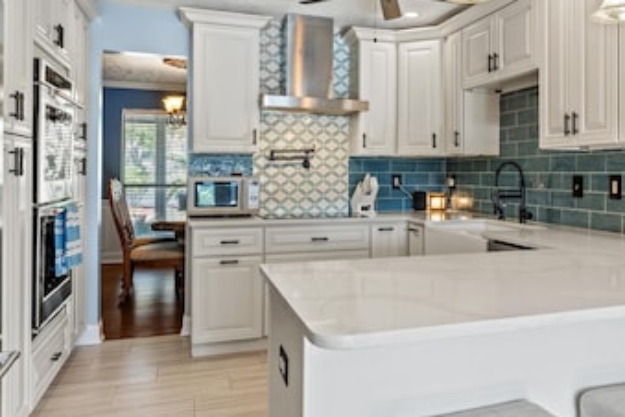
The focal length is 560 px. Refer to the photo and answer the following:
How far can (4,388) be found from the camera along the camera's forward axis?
103 inches

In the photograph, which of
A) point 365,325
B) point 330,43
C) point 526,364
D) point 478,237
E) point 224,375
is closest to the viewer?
point 365,325

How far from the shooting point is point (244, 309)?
4.15 meters

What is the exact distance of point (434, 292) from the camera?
4.95 feet

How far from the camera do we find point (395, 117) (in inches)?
181

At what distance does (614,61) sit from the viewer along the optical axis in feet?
8.09

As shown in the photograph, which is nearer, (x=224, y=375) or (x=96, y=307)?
(x=224, y=375)

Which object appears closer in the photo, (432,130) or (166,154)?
(432,130)

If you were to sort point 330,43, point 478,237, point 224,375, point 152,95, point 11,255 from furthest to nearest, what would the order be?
point 152,95 → point 330,43 → point 224,375 → point 478,237 → point 11,255

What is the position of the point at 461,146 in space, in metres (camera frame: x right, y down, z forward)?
(1.17, -0.48, 4.20)

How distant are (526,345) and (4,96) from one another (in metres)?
2.05

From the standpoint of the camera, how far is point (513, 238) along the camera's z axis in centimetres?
291

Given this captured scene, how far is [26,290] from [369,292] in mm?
1960

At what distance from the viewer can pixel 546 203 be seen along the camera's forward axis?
11.8 feet

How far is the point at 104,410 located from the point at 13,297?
2.97 feet

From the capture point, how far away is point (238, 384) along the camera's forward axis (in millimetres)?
3552

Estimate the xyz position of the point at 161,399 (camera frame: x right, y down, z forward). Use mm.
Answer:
(-825, 1074, 3376)

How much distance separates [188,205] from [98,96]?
108 centimetres

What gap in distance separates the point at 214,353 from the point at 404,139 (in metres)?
2.20

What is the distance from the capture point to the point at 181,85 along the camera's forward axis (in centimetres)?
806

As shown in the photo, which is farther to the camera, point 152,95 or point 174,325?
point 152,95

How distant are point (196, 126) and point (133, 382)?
73.1 inches

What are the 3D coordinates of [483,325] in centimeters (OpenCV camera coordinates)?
(38, 26, 120)
